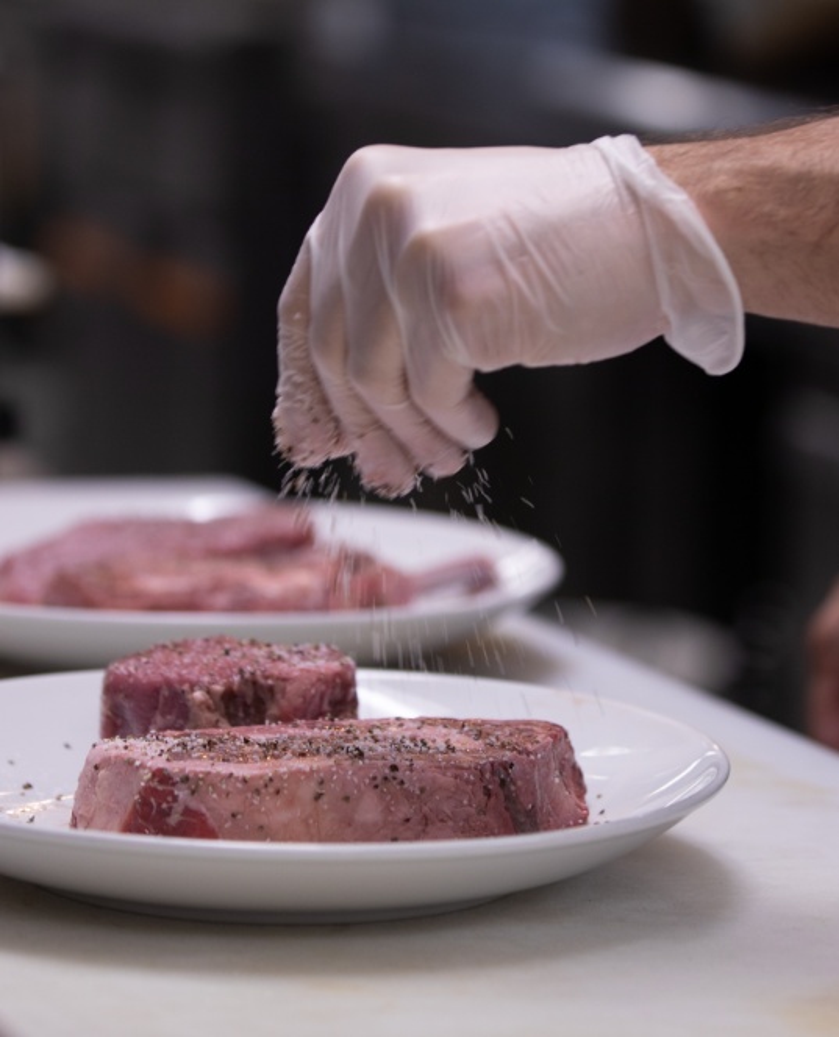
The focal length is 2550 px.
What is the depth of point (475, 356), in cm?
85.9
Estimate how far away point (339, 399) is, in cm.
89.7
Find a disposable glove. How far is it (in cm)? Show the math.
Location: (485, 295)
Opposite edges: (283, 366), (700, 216)
Apparent span = sqrt((700 - 283)^2 + (366 - 216)^2) = 443 px
Real span: about 15.1 cm
Depth = focal length * real span / apparent span = 2550 * 15.1 / 443 = 86.9 cm
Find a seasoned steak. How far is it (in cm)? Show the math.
Location: (335, 780)
Opposite edges: (77, 789), (583, 780)
Apparent span = sqrt((583 - 77)^2 + (789 - 780)^2) = 506 px
Real span: about 15.9 cm
Depth = focal length * real span / apparent span = 2550 * 15.9 / 506 = 80.1 cm
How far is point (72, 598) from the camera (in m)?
1.156
